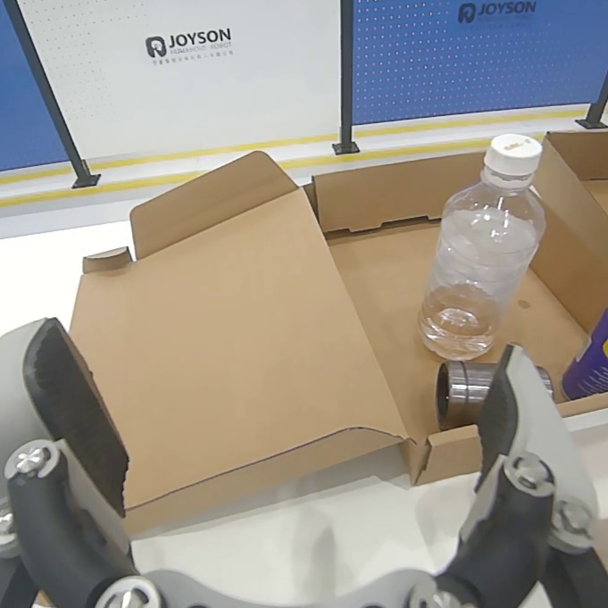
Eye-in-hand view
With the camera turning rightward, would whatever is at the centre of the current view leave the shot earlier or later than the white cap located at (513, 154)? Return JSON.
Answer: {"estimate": "earlier"}
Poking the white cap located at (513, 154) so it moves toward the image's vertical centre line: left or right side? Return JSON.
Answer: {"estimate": "right"}
